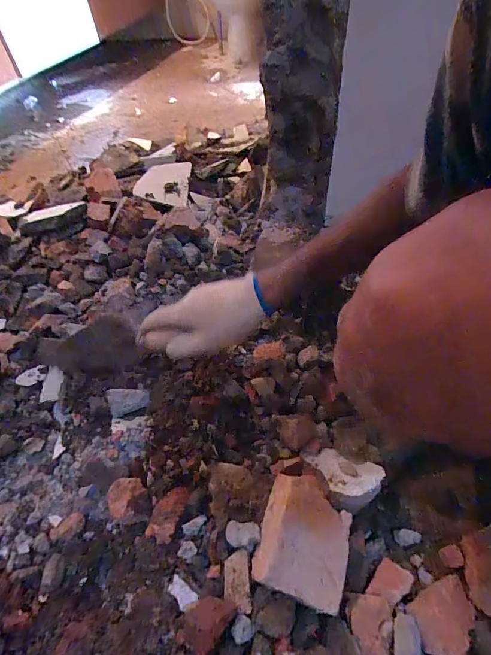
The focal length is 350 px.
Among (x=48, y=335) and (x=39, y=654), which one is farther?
(x=48, y=335)

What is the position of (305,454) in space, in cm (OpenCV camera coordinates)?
(8.0, 16.9, 46.1)

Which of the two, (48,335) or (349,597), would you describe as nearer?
(349,597)

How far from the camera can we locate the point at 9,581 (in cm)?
40.5

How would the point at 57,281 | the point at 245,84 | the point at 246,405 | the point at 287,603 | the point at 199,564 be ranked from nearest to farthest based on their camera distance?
the point at 287,603 → the point at 199,564 → the point at 246,405 → the point at 57,281 → the point at 245,84

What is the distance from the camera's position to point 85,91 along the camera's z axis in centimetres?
139.3

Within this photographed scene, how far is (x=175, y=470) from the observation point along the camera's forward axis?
0.458m

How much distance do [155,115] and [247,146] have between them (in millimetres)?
563

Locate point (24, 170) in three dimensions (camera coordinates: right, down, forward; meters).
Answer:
(-0.720, -0.512, 1.128)

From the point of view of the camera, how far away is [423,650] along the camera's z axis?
34.2 cm

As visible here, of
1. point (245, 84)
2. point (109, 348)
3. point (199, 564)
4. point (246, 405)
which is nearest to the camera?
point (199, 564)

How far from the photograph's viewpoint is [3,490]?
0.476 metres

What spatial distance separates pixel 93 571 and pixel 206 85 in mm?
1628

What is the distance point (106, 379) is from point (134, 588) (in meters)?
0.283

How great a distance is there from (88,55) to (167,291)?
1.443 metres

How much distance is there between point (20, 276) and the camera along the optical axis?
0.666 metres

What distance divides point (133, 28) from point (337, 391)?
188.3 cm

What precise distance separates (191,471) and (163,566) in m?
0.105

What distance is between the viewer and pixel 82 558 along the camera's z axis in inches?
17.03

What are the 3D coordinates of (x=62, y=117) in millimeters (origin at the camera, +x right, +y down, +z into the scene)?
(-678, -780, 1284)

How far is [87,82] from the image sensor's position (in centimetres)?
144.0

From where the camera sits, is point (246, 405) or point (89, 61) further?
point (89, 61)

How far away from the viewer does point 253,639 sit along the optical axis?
1.086ft
